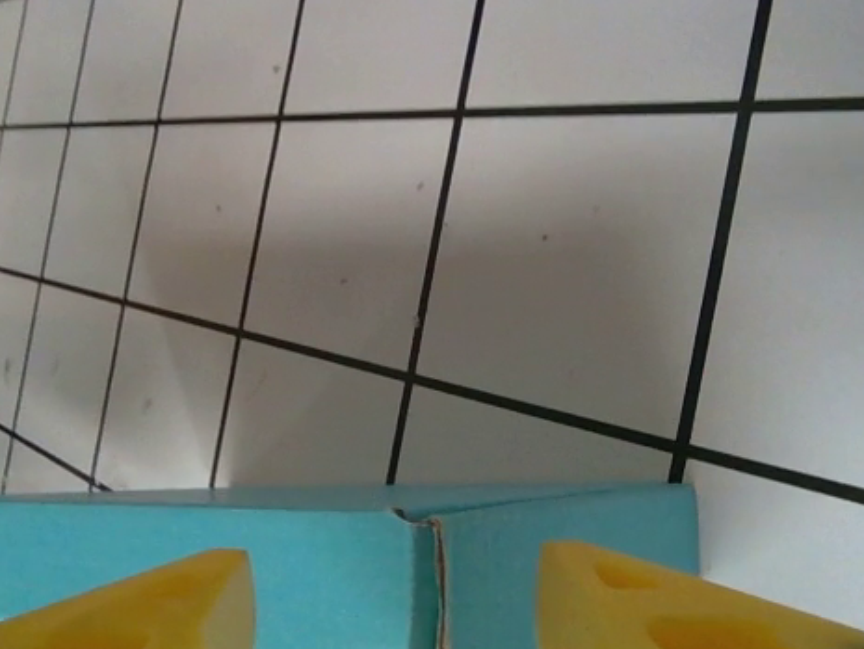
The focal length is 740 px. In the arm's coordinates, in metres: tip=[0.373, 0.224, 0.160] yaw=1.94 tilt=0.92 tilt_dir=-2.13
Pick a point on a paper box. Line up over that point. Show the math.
Paper box: at (394, 592)
Where the gripper would land: (711, 523)
Error right in the image ~ -0.015 m
Error up in the image ~ -0.005 m
Image right, in the arm's axes = (cos(yaw), sin(yaw)) = (cos(1.94), sin(1.94)) = (-0.361, 0.933)
Image up, in the arm's axes = (-sin(yaw), cos(yaw)) = (-0.933, -0.361)
Move = error right * image right + error up * image up = -0.015 * (-0.361, 0.933) + (-0.005) * (-0.933, -0.361) = (0.010, -0.012) m
New position = tip + move = (0.373, 0.224) + (0.010, -0.012) = (0.383, 0.212) m
Distance to move = sqrt(0.010**2 + (-0.012)**2) = 0.016 m
Already lined up (within 0.02 m)? 0.016 < 0.02, so yes
